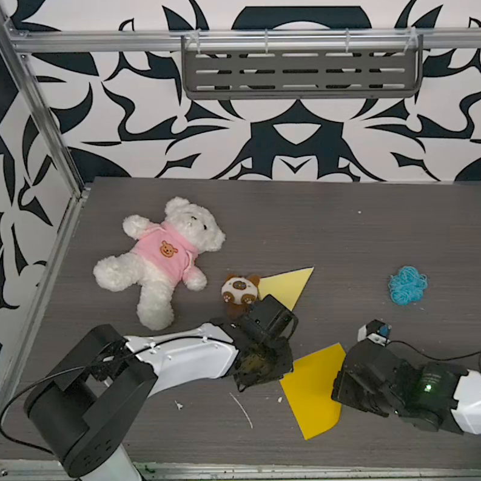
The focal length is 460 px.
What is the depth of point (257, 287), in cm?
100.0
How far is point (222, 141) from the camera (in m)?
1.161
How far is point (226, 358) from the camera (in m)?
0.626
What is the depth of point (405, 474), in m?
0.810
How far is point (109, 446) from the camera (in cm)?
47.0
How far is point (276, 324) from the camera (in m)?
0.738
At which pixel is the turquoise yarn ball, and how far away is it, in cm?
(406, 287), 99.9 cm
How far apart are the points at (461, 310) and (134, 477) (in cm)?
72.1
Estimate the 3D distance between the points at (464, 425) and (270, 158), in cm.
81.0
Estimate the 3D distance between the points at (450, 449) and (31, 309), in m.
0.921
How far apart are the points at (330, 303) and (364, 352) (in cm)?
31.7
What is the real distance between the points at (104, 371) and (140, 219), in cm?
52.2
